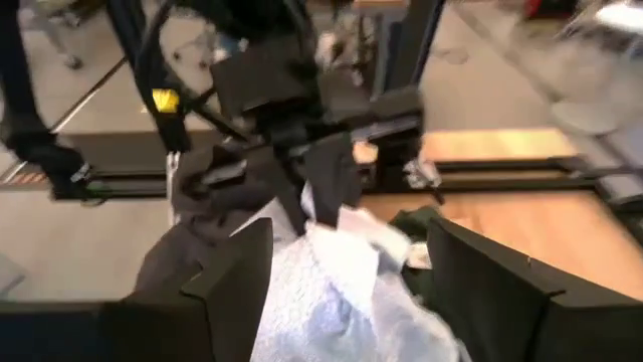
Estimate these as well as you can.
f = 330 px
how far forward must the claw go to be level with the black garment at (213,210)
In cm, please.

About 31.9 centimetres, forward only.

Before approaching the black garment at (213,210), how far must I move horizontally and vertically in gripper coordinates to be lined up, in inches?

To center the black garment at (213,210) on the tool axis, the gripper moves 6.4 inches left and 5.6 inches down.

